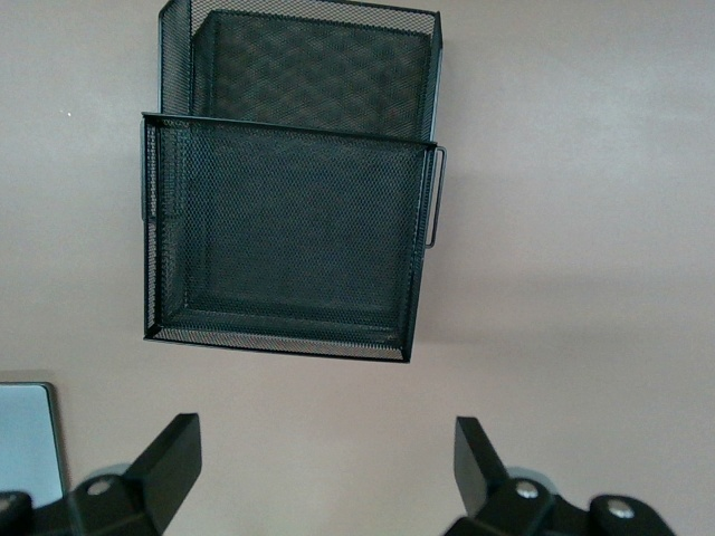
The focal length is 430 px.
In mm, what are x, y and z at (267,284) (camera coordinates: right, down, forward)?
(-111, 17, 518)

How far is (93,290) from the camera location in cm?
53.6

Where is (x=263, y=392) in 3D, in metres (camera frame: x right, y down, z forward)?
(-0.127, 0.161, 0.565)

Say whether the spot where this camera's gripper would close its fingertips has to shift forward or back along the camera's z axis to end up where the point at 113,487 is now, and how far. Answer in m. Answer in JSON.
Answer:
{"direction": "back", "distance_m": 0.057}

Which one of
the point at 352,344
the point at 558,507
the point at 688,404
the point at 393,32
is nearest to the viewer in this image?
the point at 558,507

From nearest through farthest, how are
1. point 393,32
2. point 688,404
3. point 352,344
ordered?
1. point 352,344
2. point 393,32
3. point 688,404

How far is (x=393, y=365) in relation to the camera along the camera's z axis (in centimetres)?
55.9

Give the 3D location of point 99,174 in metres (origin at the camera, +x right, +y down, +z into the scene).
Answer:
(-0.309, -0.113, 0.509)

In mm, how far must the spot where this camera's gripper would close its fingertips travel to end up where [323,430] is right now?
443

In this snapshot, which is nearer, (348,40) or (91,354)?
(348,40)

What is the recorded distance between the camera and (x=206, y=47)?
46.9 centimetres

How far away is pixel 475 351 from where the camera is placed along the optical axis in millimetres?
556

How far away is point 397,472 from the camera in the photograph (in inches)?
23.22

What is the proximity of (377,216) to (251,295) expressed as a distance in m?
0.182

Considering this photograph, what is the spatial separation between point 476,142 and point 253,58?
273 millimetres

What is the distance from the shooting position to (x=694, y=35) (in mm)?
485

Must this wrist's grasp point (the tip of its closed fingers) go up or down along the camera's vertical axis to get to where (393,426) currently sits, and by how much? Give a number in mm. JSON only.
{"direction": "down", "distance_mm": 149}

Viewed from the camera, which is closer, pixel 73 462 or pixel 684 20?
pixel 684 20

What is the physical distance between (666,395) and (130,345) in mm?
707

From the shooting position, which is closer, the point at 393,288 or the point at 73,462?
the point at 393,288

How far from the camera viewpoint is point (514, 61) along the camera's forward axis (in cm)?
48.8

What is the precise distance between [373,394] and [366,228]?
0.225 metres

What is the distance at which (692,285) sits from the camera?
21.30 inches

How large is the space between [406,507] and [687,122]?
1.992 ft

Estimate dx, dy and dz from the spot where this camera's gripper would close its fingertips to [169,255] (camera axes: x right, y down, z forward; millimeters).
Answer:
(-176, -74, 257)

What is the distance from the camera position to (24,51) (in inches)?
18.97

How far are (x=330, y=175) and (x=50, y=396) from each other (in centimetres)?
47.8
